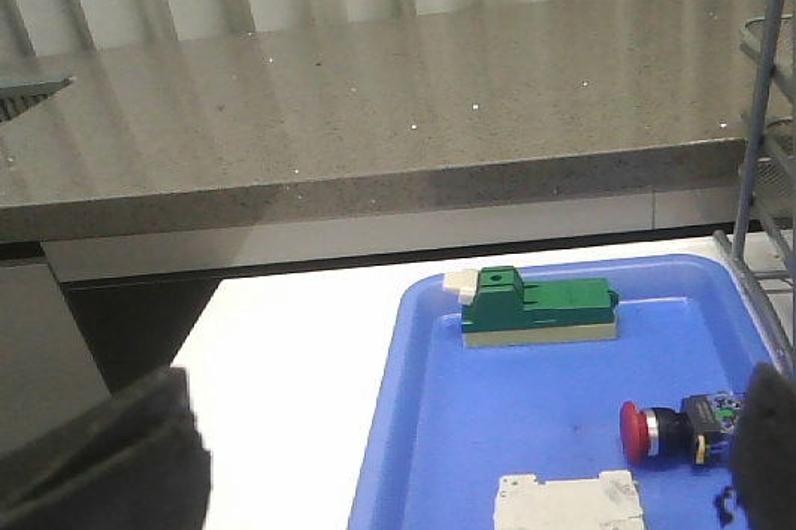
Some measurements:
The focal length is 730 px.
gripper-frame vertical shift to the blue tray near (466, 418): down 0.201 meters
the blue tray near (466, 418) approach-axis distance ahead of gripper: 0.331 meters
